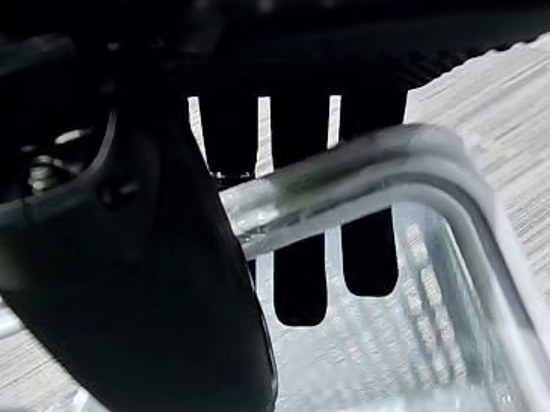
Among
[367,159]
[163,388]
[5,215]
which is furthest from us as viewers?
[367,159]

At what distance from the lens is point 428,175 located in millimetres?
100

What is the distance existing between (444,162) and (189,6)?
0.220ft

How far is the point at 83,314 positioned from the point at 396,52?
0.054 m

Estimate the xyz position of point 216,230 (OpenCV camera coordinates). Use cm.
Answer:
(-0.8, 0.4, 6.6)

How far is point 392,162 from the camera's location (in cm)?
10.0

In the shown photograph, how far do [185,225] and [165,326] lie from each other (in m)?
0.016

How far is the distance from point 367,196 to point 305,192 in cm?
1.3

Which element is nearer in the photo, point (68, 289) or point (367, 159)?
point (68, 289)

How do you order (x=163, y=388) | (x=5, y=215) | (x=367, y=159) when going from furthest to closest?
(x=367, y=159), (x=163, y=388), (x=5, y=215)

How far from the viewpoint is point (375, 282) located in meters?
0.131

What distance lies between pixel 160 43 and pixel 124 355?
0.144 feet

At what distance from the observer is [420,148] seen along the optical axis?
10.0cm

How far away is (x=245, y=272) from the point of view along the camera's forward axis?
75mm

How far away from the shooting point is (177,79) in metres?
0.067

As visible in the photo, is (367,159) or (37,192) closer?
(37,192)

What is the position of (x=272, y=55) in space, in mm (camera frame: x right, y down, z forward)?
(0, -20, 62)

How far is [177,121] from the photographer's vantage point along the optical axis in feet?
0.202

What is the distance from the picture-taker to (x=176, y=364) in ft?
0.226

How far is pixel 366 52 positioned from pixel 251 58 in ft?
0.050

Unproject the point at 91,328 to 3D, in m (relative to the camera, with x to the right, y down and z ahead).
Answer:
(-0.025, 0.017, 0.061)

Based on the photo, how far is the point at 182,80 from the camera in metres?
0.068

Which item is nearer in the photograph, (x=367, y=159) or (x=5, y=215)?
(x=5, y=215)
